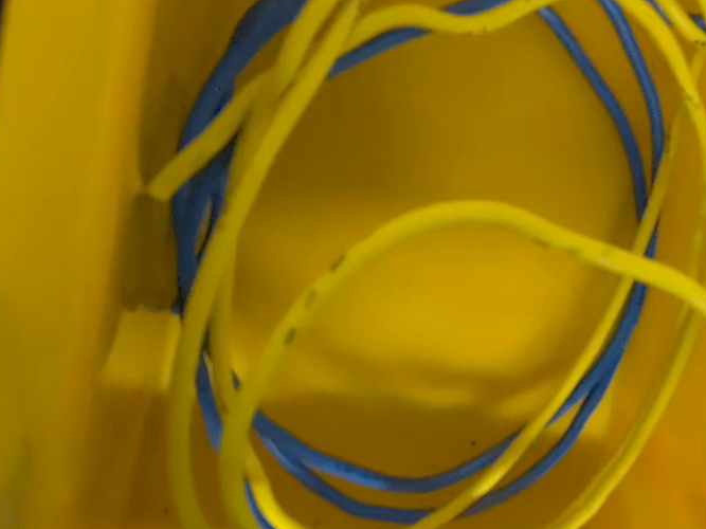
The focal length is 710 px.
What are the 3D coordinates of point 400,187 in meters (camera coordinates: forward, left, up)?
(0.143, -0.010, 0.015)

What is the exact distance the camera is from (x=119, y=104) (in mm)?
63

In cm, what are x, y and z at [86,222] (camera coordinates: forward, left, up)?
(6.4, 2.2, 0.4)

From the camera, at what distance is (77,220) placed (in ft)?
0.209

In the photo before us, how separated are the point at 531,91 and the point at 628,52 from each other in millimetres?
22

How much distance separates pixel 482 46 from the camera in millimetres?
140

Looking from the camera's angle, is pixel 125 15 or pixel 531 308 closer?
pixel 125 15

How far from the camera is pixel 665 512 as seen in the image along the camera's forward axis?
14.1 cm

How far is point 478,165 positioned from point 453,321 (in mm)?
31

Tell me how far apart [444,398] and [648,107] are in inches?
2.85

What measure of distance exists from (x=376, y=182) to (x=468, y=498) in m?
0.062

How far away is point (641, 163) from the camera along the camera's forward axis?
147mm

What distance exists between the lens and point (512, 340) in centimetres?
15.3

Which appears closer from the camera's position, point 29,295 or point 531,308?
point 29,295

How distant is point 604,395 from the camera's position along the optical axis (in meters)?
0.155

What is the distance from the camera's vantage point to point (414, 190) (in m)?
0.143
